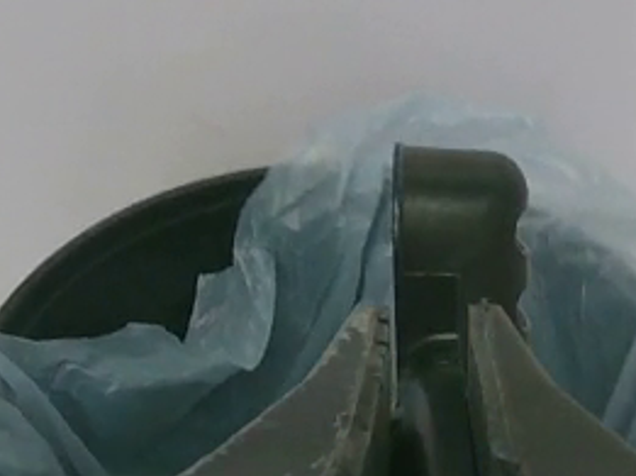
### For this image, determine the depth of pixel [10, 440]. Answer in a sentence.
From where the picture was taken, pixel [10, 440] is about 11.5 inches away.

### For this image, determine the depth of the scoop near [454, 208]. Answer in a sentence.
From where the picture was taken, the scoop near [454, 208] is about 7.2 inches away.

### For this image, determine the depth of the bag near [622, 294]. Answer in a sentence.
From where the picture was taken, the bag near [622, 294] is about 13.1 inches away.

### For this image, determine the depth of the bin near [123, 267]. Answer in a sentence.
From where the picture was taken, the bin near [123, 267] is about 14.3 inches away.

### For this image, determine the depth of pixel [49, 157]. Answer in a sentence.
From where the picture was taken, pixel [49, 157] is about 20.7 inches away.

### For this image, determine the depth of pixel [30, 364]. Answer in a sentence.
From where the picture was taken, pixel [30, 364] is about 12.6 inches away.

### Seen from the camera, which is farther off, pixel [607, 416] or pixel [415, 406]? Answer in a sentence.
From the camera's viewpoint, the farther of pixel [607, 416] and pixel [415, 406] is pixel [607, 416].

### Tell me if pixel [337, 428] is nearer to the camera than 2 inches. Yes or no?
No.

